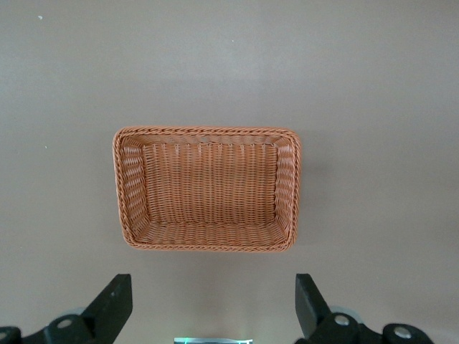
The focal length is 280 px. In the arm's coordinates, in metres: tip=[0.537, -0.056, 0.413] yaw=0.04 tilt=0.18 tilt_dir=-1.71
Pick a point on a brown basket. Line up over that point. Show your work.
Brown basket: pixel (199, 188)
Spot straight below the gripper: (232, 152)
Offset right in the picture ≈ -0.070 m
Offset up in the picture ≈ -0.074 m
Picture right, in the arm's axes = (cos(yaw), sin(yaw)) = (cos(0.04), sin(0.04)) = (0.999, 0.040)
Picture up, in the arm's axes = (-sin(yaw), cos(yaw)) = (-0.040, 0.999)
Move = offset right × picture right + offset up × picture up = -0.070 × (0.999, 0.040) + (-0.074) × (-0.040, 0.999) = (-0.067, -0.077) m
Goal = tip + move = (0.537, -0.056) + (-0.067, -0.077) = (0.470, -0.133) m
Distance to move = √((-0.067)² + (-0.077)²) = 0.102 m
Lined up to begin with (within 0.02 m)? 0.102 ≥ 0.02, so no
